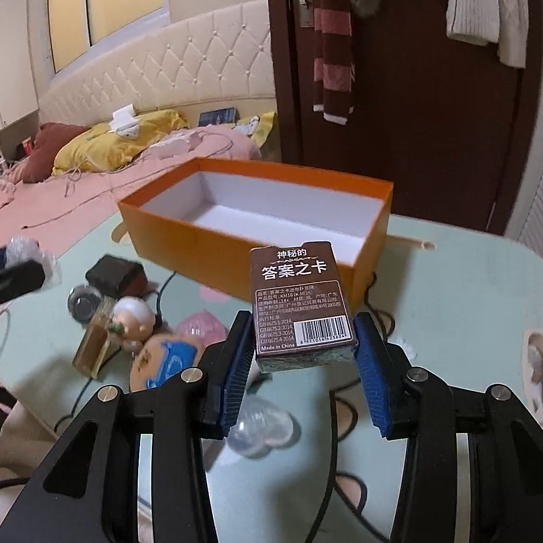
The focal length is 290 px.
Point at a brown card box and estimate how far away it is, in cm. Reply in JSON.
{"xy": [300, 302], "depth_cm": 11.1}
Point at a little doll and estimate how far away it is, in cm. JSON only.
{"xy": [133, 315], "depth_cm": 17.8}
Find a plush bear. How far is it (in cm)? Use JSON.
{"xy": [166, 355], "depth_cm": 15.2}
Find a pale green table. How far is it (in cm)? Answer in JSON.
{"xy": [467, 288], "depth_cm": 22.8}
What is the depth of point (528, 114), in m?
0.56
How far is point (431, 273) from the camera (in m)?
0.25
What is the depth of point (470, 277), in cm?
23.8
